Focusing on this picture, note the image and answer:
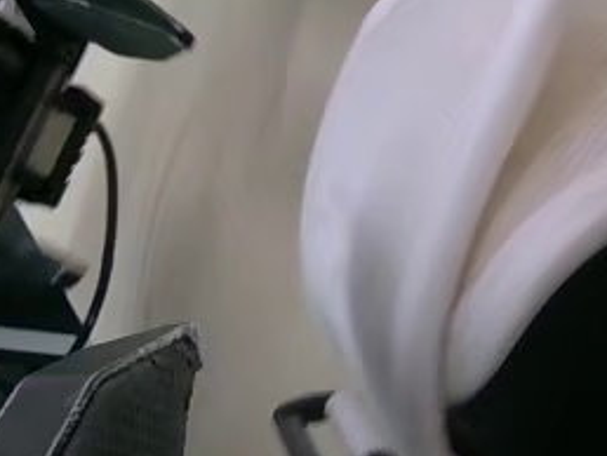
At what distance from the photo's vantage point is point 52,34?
0.281 meters

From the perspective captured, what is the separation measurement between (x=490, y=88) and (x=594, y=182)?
0.054 feet

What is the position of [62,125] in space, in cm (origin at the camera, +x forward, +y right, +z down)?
(27.8, -6.8, -2.9)

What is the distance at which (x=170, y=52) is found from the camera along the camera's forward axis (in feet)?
0.890

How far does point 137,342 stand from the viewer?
0.100 metres

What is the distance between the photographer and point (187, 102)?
434 millimetres

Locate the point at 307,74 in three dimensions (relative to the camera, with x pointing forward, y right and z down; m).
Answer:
(0.329, 0.002, -0.054)

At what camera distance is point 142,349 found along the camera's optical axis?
9.6cm

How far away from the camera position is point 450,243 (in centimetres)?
9.6

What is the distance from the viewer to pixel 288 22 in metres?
0.349

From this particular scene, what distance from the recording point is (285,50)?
345 millimetres

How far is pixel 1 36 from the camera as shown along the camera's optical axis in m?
0.269

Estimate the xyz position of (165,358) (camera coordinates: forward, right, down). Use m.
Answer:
(0.099, -0.014, 0.014)
